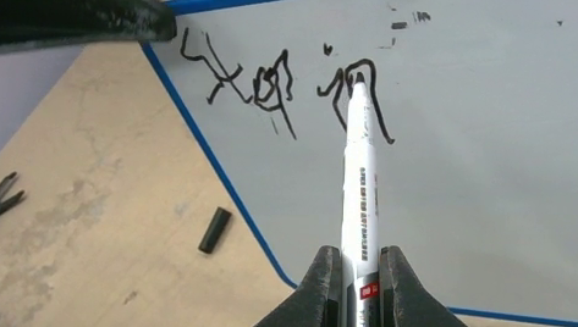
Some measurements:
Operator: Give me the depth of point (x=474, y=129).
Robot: 0.209 meters
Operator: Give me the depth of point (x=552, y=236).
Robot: 0.230 meters
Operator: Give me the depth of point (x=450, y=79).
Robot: 0.200 meters
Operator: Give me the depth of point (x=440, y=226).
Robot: 0.254 meters
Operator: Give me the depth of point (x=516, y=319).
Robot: 0.282 meters
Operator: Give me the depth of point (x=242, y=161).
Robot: 0.283 meters
